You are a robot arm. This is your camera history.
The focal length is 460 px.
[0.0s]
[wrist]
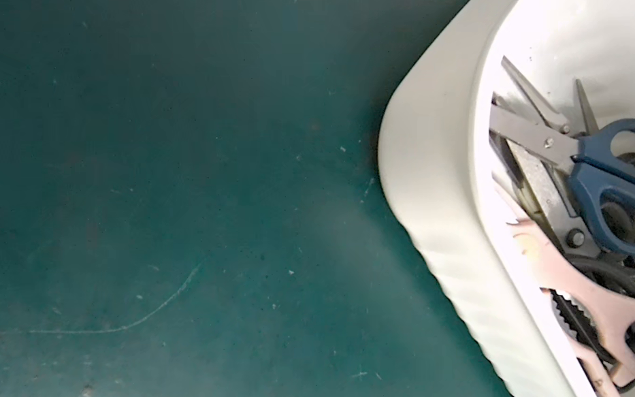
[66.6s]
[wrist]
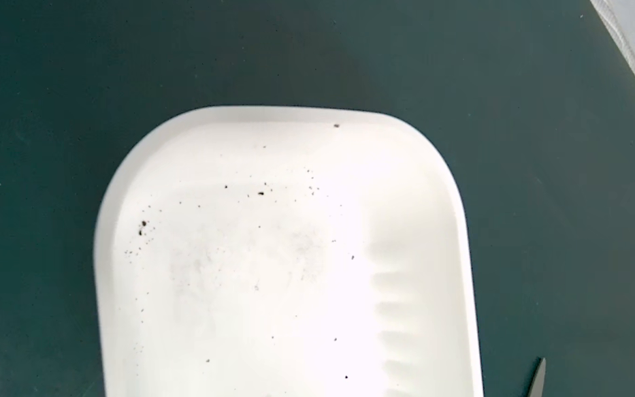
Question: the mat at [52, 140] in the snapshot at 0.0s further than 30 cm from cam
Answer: No.

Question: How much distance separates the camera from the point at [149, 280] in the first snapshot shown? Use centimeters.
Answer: 15.6 cm, roughly.

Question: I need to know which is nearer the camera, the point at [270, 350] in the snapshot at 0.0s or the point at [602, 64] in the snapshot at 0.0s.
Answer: Looks like the point at [270, 350] in the snapshot at 0.0s.

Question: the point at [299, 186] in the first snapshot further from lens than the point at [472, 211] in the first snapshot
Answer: Yes.

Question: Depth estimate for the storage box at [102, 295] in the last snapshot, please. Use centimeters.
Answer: Roughly 13.9 cm.

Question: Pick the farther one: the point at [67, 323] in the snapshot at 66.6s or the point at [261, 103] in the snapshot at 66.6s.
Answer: My answer is the point at [261, 103] in the snapshot at 66.6s.

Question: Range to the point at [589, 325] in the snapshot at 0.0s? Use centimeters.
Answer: The depth is 22.8 cm.

